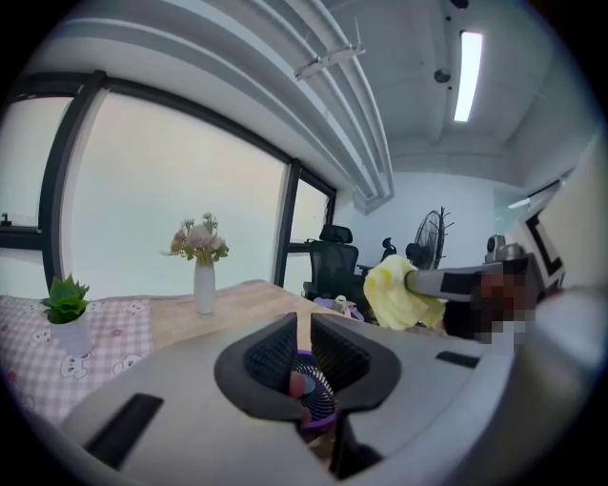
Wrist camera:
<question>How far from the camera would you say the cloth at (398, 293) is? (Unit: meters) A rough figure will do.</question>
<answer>Approx. 0.14 m</answer>
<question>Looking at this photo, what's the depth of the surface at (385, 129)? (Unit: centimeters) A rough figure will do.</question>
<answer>Approx. 215 cm</answer>
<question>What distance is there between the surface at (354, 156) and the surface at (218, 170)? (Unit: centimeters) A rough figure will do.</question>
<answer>Approx. 143 cm</answer>
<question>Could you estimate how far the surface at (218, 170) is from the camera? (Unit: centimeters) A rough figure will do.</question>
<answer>Approx. 87 cm</answer>
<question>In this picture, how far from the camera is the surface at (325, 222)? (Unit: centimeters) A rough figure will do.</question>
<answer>Approx. 209 cm</answer>
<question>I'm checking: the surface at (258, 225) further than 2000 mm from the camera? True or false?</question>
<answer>False</answer>
